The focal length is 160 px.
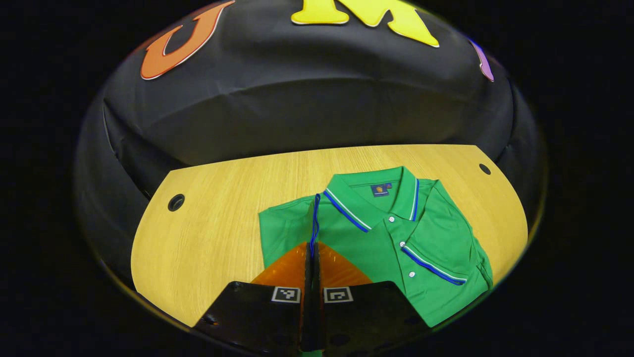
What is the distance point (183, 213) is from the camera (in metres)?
0.236

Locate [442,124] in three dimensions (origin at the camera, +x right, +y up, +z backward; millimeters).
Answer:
(366, 186, -318)

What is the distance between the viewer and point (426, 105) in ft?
0.918

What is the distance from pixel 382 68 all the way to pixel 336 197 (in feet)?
1.002

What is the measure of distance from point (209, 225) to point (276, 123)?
0.860ft

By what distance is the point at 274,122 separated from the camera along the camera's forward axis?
30.6 cm

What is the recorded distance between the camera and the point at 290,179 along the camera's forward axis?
29.5 cm

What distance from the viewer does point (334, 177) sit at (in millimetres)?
275

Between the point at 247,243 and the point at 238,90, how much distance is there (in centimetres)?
31.4

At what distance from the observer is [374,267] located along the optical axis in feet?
0.526

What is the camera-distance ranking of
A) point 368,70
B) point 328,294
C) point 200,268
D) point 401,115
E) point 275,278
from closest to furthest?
1. point 328,294
2. point 275,278
3. point 200,268
4. point 368,70
5. point 401,115

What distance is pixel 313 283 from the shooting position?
0.259ft

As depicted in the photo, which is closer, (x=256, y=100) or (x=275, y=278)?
(x=275, y=278)

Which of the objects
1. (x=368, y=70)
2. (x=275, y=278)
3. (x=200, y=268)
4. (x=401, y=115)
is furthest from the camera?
(x=401, y=115)

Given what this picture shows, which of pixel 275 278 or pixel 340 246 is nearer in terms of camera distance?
pixel 275 278

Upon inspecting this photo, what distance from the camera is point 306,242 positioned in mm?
142

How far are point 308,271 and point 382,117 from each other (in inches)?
14.06

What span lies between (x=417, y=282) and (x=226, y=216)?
30.9 cm

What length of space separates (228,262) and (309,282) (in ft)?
0.543

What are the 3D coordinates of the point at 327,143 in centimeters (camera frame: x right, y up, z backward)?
(3.0, 10.0, -35.8)

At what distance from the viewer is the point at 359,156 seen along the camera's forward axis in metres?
0.341

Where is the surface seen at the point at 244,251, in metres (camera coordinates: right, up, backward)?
(-0.100, -0.113, -0.191)

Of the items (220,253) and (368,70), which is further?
(368,70)
